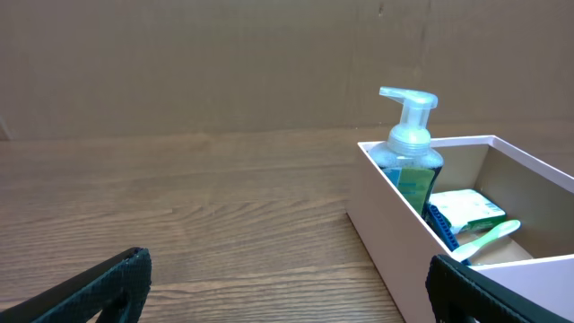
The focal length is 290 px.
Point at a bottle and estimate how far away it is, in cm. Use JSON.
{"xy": [409, 161], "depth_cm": 30.5}
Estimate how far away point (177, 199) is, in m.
0.409
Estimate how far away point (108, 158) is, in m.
0.507
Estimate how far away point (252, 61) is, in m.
0.550
